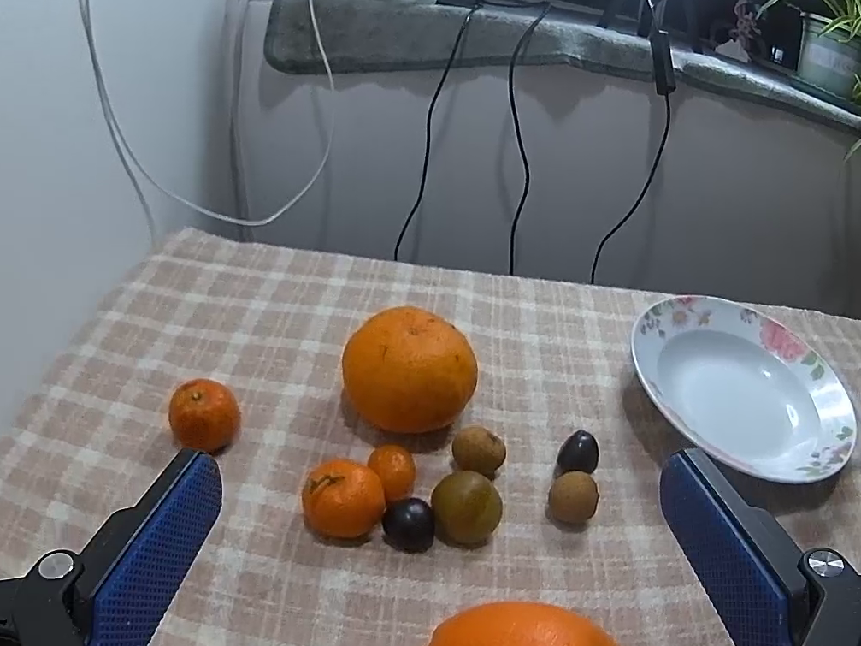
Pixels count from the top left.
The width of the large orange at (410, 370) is 7 cm.
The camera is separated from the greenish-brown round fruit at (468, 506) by 22 cm.
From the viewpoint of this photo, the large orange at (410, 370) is 26 cm away.
